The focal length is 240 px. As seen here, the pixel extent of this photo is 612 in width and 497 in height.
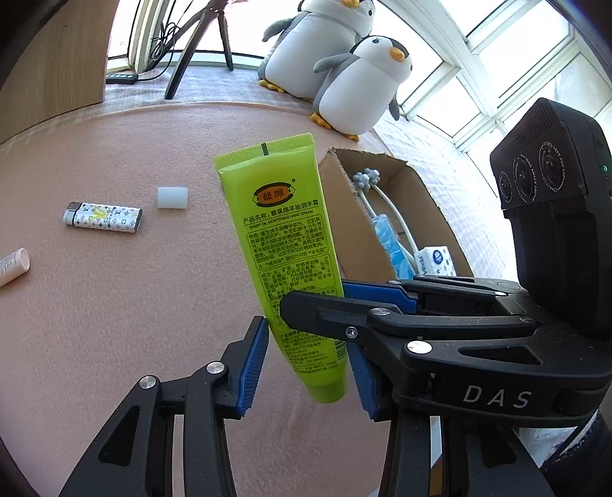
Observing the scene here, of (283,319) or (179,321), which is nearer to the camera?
(283,319)

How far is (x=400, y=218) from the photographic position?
0.284 m

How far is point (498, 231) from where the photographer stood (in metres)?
0.801

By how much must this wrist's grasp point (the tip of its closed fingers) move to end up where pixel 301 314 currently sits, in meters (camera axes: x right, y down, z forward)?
(-0.002, -0.011, -0.029)

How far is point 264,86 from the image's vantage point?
366mm

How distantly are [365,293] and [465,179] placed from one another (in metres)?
1.042

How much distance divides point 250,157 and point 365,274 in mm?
158

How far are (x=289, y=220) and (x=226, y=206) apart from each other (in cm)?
13.6

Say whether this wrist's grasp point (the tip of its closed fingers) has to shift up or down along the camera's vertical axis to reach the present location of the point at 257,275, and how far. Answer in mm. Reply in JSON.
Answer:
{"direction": "up", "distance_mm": 28}

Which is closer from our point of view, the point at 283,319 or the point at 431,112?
the point at 283,319

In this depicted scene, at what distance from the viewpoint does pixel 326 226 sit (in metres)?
0.105

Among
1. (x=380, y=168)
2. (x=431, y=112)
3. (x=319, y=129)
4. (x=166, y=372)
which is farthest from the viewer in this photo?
(x=431, y=112)

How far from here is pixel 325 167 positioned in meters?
0.229

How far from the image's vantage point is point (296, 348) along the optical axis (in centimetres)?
12.0

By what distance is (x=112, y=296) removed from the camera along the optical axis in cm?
13.1

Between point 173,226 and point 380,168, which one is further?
point 380,168

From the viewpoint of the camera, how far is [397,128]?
1.999 ft

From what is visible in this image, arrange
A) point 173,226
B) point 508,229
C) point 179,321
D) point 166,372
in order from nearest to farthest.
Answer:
point 166,372
point 179,321
point 173,226
point 508,229

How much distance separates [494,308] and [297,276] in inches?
3.95

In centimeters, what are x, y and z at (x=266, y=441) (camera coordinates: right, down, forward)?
(-3.1, 13.8, 13.9)

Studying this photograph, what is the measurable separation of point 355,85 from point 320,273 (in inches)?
13.63

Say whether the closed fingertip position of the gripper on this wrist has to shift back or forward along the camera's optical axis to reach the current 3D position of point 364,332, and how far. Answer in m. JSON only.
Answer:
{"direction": "back", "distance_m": 0.051}

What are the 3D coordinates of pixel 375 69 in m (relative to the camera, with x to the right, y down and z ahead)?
(0.107, -0.301, 0.268)

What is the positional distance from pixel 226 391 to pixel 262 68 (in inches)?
20.24

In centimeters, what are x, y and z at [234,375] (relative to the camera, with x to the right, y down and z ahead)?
(-2.6, 4.1, 7.4)

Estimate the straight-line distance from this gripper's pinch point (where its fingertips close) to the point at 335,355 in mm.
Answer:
25

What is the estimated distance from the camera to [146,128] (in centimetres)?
20.2
